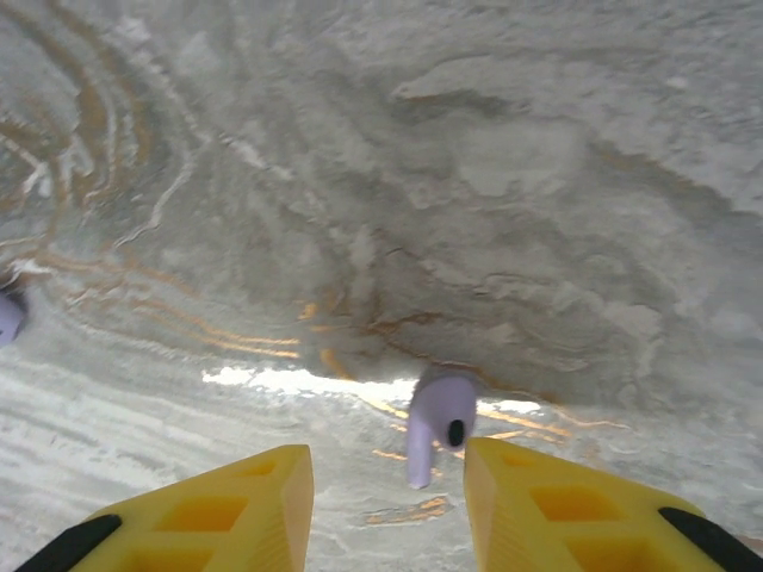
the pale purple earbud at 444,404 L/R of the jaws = right
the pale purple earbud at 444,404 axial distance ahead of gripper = 1.3 centimetres
